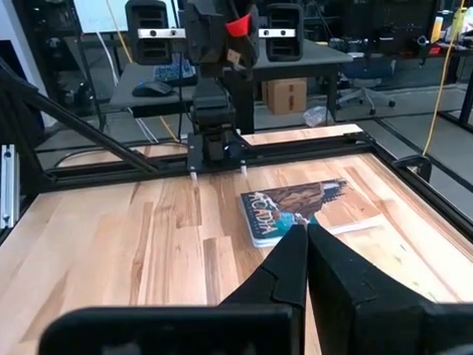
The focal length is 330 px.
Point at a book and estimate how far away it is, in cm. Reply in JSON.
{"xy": [324, 202], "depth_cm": 59.1}
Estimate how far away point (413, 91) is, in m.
3.81
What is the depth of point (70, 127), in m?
0.60
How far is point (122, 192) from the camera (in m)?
0.64
